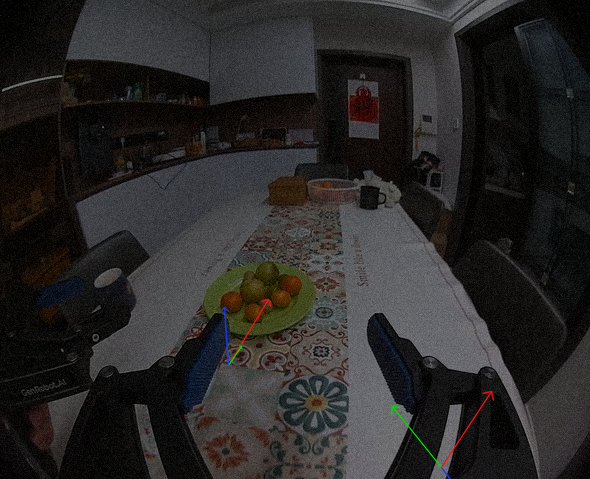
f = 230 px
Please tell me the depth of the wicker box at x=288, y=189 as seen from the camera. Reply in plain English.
Close to 98.6 centimeters.
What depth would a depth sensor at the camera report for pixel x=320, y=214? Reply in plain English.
It's about 89.9 centimeters away.
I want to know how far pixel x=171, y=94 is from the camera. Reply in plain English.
Close to 146.5 centimeters.
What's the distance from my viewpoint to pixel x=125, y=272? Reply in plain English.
54.3 centimeters.
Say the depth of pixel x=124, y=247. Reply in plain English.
The camera is 56.6 centimeters from pixel x=124, y=247.
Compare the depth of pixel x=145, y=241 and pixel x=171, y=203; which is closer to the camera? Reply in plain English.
Pixel x=145, y=241 is nearer.
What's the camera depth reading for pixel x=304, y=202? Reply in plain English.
I'd estimate 105.0 centimeters.
